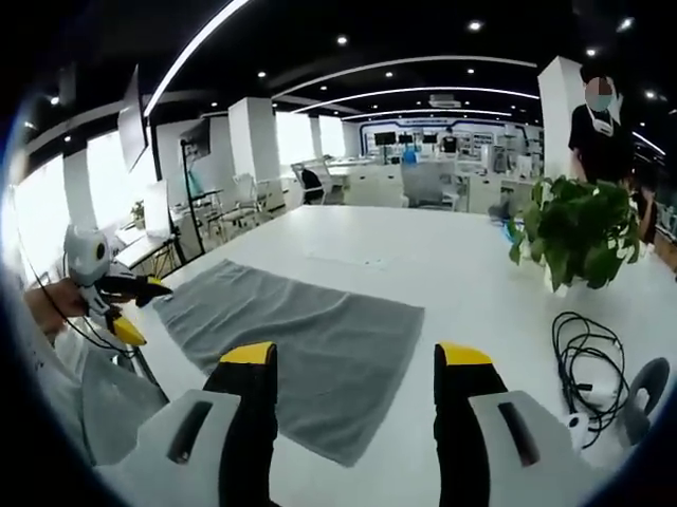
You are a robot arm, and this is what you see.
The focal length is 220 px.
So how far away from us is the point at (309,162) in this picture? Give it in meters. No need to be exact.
2.93 m
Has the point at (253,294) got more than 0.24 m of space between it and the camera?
yep
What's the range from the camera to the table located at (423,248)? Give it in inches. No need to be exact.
27 in
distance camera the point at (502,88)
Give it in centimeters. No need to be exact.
320 cm
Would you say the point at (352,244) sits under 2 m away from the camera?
yep
